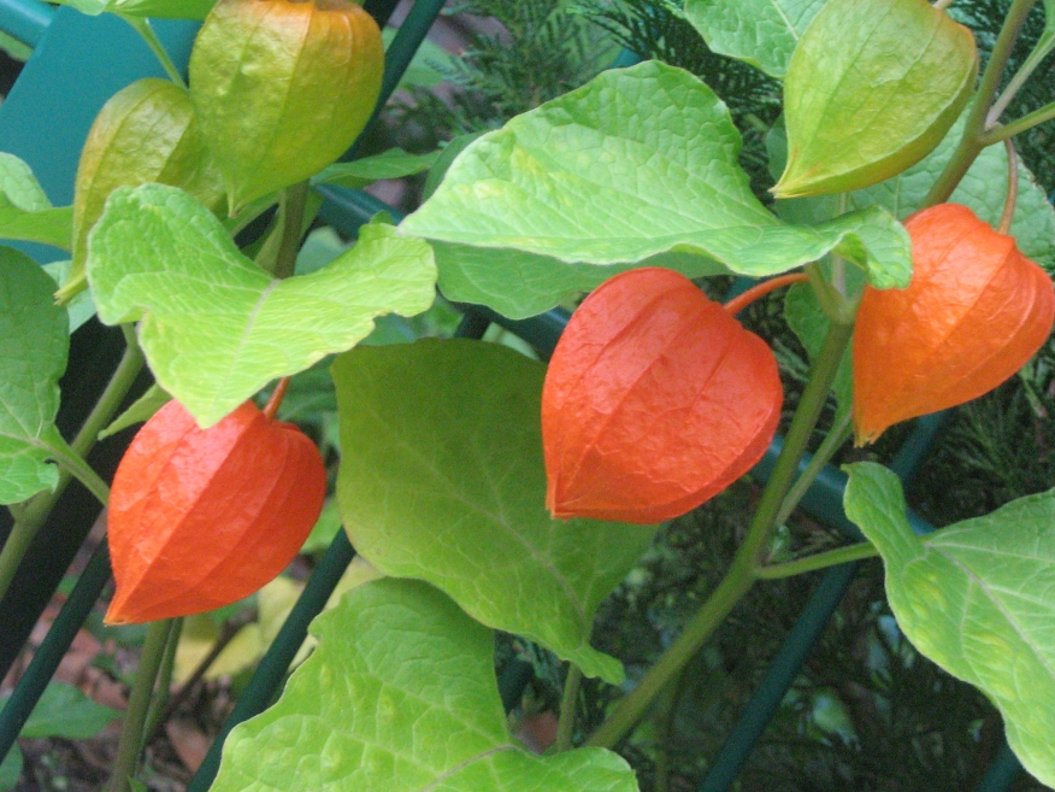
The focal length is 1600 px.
estimated width of the plant stem @ column 746, row 550:
0.2 inches.
larger camera distance the plant stem @ column 746, row 550 or the green leaf @ column 628, row 185:
The plant stem.
the orange lantern husk @ column 653, row 400 aperture needed:
1.9 inches.
